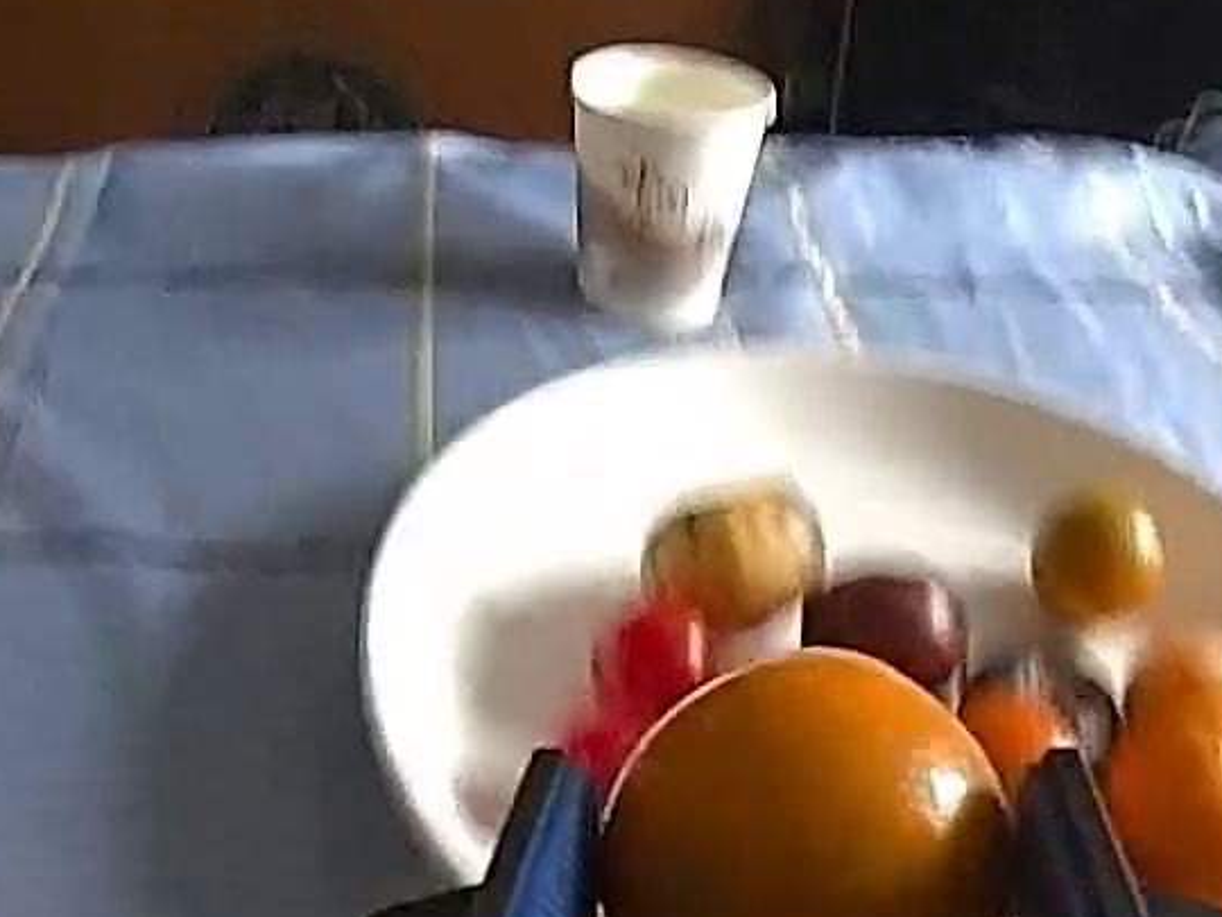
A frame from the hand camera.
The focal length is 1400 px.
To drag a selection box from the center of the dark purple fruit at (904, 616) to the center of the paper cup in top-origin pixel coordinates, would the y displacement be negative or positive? negative
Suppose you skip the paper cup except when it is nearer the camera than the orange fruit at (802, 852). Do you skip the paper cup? yes
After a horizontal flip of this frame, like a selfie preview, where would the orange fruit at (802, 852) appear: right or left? left
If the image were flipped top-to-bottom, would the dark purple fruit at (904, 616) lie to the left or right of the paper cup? right
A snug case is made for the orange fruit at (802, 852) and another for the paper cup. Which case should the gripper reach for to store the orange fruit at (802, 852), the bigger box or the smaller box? the smaller box
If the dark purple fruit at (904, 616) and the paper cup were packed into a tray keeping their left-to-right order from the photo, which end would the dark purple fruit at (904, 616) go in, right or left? right
